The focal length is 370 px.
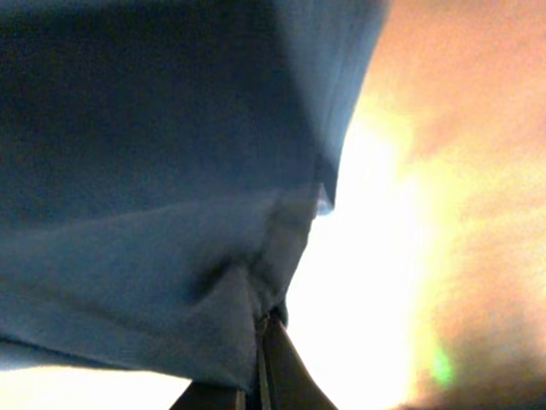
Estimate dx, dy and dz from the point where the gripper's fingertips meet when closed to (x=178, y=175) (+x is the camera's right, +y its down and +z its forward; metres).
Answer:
(-0.042, -0.049, 0.089)

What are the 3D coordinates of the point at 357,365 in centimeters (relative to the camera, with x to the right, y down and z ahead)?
(5.9, 11.2, 26.2)

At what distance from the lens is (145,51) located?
162 mm

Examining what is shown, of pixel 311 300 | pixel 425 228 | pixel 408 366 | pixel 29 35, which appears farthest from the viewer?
pixel 408 366

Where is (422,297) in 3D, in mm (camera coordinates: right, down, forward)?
(93, 58, 236)

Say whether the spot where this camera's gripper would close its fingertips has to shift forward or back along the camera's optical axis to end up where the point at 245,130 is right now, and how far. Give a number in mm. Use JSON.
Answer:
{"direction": "forward", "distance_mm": 87}

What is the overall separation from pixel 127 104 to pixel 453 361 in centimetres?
26.7

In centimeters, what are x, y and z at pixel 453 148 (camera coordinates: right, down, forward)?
(9.2, -2.9, 19.4)

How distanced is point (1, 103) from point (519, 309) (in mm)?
319

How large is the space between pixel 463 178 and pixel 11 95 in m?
0.232

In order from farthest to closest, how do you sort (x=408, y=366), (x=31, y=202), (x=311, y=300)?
(x=408, y=366), (x=311, y=300), (x=31, y=202)

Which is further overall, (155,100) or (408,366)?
(408,366)

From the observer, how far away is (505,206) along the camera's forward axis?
209mm

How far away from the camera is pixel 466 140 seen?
19.3 cm

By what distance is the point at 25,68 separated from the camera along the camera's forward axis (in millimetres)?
164

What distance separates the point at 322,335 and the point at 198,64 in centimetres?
18.4

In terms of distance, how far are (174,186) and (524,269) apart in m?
0.210

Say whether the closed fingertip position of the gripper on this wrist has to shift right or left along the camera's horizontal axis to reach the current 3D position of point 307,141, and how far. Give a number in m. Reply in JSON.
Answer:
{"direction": "right", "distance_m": 0.024}

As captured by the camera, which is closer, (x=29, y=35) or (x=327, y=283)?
(x=29, y=35)

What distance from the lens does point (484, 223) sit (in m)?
0.213

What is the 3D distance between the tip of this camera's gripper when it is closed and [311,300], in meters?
0.145

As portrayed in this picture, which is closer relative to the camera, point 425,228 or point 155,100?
point 155,100

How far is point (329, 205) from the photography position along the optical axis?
208 millimetres

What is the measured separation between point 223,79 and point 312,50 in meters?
0.043

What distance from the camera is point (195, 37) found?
0.161m

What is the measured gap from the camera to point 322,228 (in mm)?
213

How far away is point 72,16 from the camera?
15.3cm
